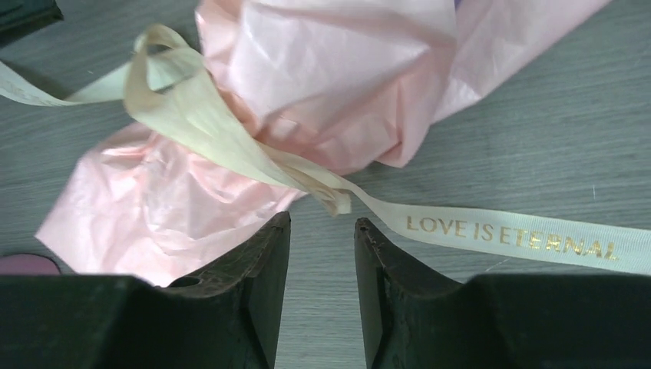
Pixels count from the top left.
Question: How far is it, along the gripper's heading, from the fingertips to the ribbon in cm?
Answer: about 5.0 centimeters

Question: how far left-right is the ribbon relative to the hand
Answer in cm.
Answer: left 6.8 centimeters

